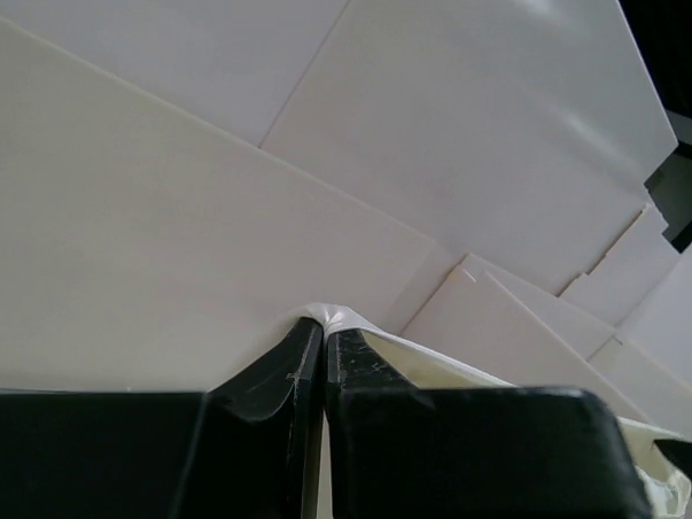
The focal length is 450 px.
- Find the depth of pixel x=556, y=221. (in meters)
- 1.35 meters
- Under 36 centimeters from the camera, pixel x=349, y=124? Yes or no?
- no
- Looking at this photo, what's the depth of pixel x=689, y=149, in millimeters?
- 3860 millimeters
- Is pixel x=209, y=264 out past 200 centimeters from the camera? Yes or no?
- no
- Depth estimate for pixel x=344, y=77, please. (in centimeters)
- 75 centimeters
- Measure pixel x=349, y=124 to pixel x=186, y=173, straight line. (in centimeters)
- 30 centimeters
